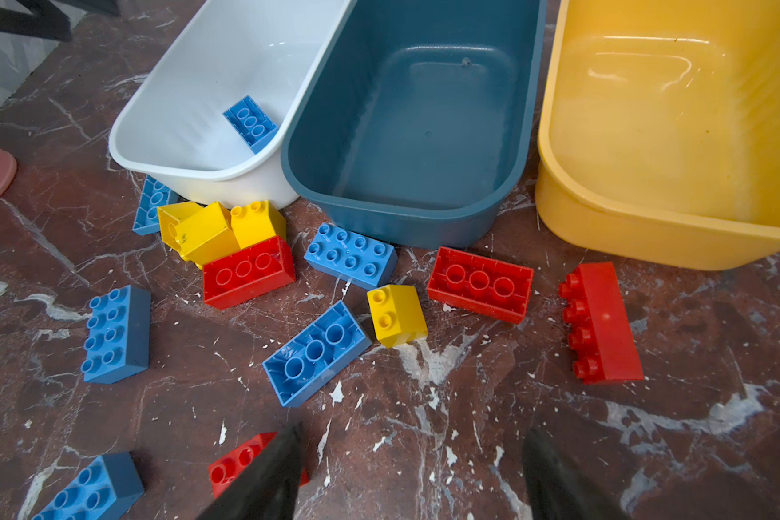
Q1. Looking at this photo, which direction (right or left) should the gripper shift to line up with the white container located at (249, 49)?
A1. left

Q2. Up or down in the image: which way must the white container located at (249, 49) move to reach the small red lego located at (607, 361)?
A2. down

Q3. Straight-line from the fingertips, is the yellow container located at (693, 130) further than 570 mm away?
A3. Nope

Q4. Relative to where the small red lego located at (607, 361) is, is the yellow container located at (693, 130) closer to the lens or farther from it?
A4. farther

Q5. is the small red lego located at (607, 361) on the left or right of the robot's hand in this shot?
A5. right

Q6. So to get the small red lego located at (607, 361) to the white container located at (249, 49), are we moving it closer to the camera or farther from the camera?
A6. farther

